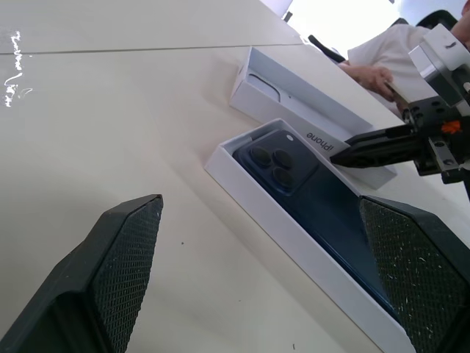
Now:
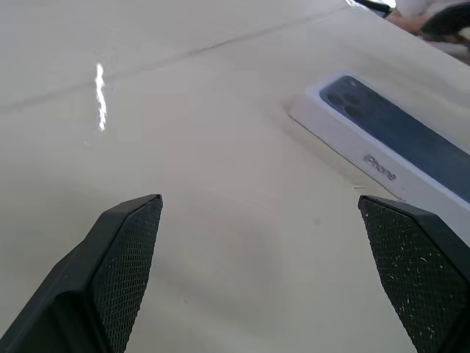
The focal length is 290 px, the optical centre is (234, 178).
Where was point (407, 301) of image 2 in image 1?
on the gripper
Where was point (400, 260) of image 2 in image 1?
on the gripper
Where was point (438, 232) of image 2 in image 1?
on the gripper
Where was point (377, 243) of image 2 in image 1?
on the gripper
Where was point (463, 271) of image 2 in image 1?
on the gripper
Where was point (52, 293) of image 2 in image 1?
on the gripper
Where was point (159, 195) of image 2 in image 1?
on the gripper
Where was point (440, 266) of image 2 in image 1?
on the gripper
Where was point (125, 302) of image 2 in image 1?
on the gripper
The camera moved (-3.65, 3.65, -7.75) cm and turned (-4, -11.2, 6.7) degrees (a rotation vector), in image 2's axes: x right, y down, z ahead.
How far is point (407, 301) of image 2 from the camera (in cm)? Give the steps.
Same point in image 1: it moves with the camera, so can't triangulate
Depth ≈ 7.4 cm
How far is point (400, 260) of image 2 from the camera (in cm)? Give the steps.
Same point in image 1: it moves with the camera, so can't triangulate
Depth ≈ 7.8 cm
